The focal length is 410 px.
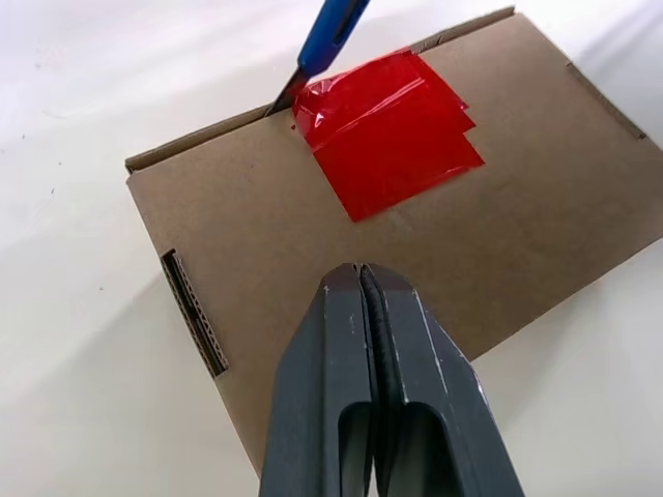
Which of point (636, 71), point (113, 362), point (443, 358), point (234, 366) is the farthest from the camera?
point (636, 71)

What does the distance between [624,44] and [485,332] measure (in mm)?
203

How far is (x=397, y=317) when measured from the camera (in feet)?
0.227

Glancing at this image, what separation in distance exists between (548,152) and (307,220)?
0.249ft

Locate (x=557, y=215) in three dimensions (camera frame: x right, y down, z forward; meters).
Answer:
(0.064, -0.009, 0.114)

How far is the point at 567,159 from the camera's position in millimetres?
122

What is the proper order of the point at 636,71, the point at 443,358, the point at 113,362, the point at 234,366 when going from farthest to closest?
the point at 636,71 → the point at 113,362 → the point at 234,366 → the point at 443,358

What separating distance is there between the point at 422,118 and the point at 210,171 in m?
0.065

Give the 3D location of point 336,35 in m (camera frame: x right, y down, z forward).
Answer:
(0.002, -0.059, 0.113)

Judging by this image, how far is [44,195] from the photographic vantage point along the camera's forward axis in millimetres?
175

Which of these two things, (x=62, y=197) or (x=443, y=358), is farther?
(x=62, y=197)

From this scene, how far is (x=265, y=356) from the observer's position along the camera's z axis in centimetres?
9.9

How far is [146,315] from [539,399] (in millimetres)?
147

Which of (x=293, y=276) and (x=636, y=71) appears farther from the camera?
(x=636, y=71)

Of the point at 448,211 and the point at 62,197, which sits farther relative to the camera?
the point at 62,197

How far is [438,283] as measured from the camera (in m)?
0.105

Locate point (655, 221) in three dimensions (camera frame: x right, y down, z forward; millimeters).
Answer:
(92, -8, 114)

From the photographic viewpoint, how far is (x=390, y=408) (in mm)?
58

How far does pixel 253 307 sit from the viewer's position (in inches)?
4.07

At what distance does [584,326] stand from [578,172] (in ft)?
0.215

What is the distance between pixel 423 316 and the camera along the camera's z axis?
7.1cm

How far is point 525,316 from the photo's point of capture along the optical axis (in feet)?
0.339
